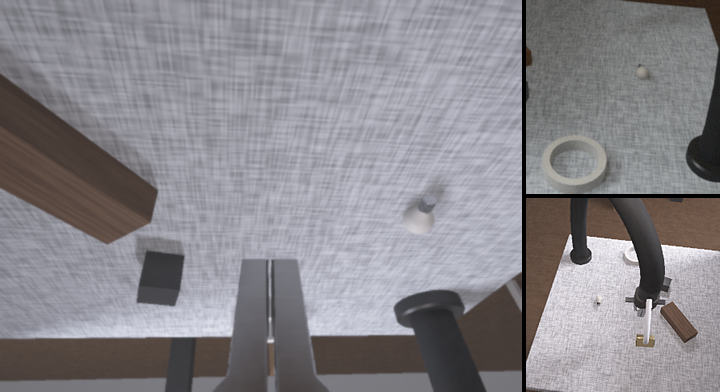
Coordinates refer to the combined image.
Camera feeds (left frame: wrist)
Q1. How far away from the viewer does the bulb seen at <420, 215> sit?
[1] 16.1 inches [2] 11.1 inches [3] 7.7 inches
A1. 2

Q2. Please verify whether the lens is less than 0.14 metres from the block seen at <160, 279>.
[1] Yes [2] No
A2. 2

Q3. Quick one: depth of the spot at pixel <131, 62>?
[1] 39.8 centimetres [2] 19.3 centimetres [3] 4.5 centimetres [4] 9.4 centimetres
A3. 2

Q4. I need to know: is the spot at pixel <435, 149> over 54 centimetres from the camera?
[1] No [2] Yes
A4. 1

